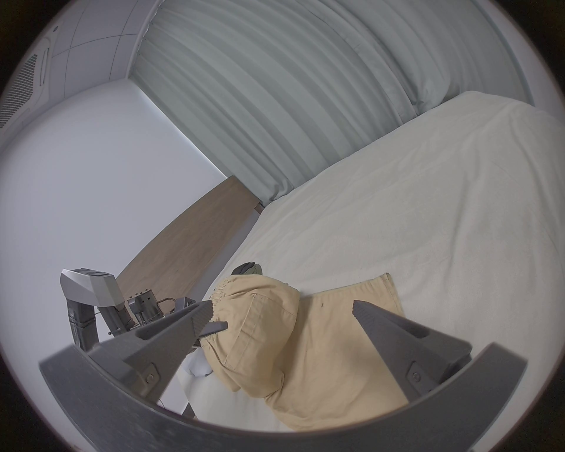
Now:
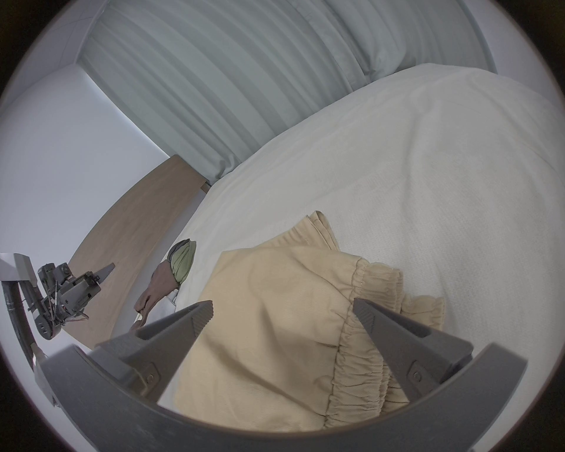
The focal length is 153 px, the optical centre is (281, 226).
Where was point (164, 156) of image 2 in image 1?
[221, 176]
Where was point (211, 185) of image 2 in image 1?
[265, 206]
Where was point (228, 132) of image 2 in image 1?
[283, 159]
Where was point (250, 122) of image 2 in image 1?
[304, 151]
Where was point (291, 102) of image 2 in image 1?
[344, 134]
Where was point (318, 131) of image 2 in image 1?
[376, 175]
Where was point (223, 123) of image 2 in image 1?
[278, 150]
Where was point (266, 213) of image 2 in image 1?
[338, 259]
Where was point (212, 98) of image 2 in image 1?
[269, 127]
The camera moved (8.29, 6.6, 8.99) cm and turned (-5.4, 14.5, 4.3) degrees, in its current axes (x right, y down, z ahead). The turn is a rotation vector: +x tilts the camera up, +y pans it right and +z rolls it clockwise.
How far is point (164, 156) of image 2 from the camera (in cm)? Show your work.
Same point in image 1: (221, 176)
Lens distortion: too large to triangulate
Estimated depth ≈ 108.7 cm
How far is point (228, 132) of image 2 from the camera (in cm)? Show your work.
Same point in image 1: (283, 159)
Lens distortion: too large to triangulate
Estimated depth ≈ 102.1 cm
